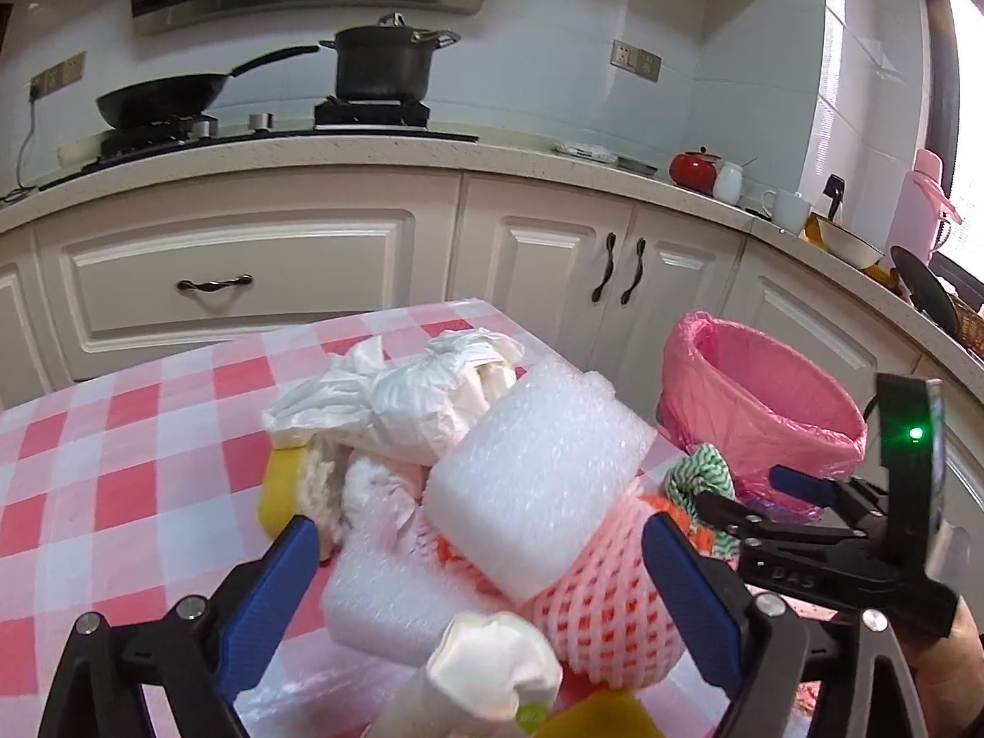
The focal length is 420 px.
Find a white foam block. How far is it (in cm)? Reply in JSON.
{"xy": [527, 487], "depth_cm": 12.1}
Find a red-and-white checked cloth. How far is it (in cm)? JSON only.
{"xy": [170, 450], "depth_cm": 25.7}
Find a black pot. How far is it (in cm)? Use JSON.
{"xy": [383, 61], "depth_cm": 55.6}
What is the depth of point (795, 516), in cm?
30.4
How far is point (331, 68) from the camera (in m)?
0.76
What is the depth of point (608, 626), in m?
0.14
